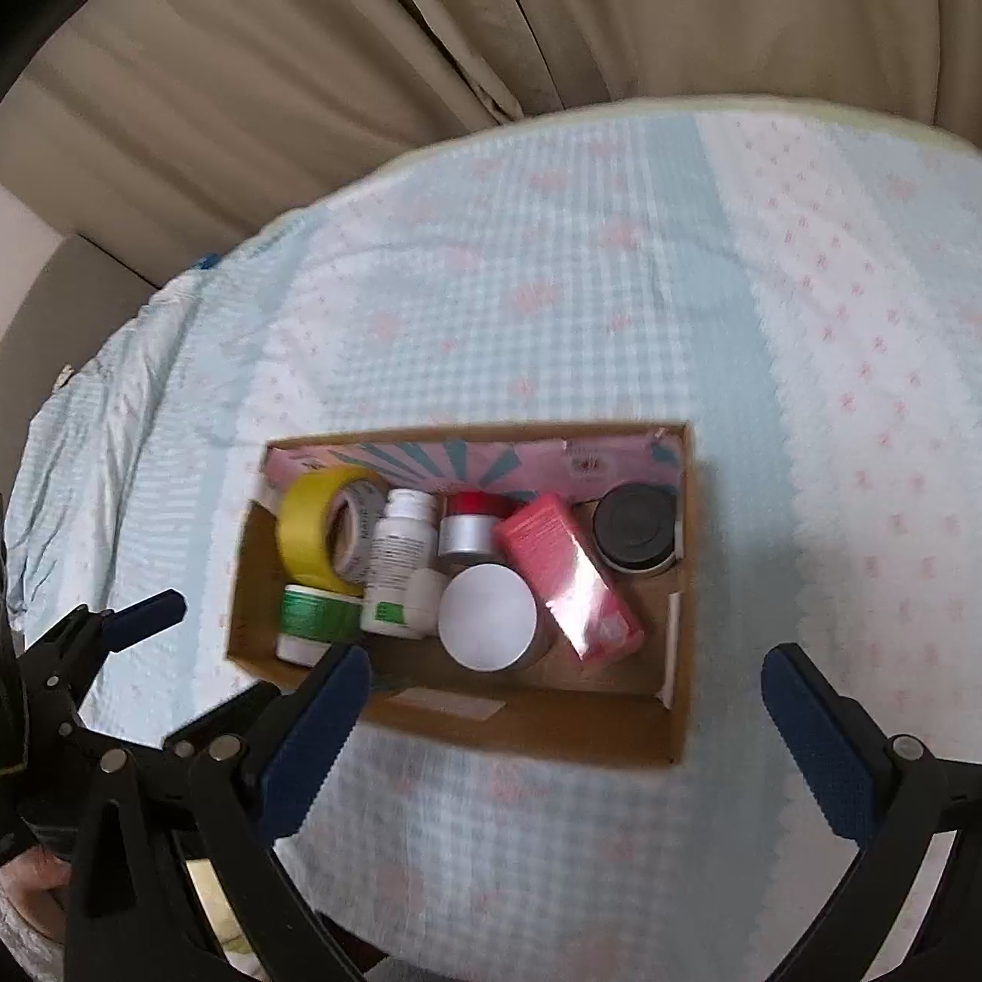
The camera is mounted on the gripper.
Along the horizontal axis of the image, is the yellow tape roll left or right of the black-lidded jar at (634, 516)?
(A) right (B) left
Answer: B
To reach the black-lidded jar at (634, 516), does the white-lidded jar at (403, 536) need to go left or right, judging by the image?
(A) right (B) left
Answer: A
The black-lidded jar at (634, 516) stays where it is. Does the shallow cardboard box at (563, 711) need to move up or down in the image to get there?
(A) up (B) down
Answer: A
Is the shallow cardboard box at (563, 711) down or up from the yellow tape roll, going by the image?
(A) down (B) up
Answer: A
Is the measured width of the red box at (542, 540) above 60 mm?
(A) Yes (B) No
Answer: B
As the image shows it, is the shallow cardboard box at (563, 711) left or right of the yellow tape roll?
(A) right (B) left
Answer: A
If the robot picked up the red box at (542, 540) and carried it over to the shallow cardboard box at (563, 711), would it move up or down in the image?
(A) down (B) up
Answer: A
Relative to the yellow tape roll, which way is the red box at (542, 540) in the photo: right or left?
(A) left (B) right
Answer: B
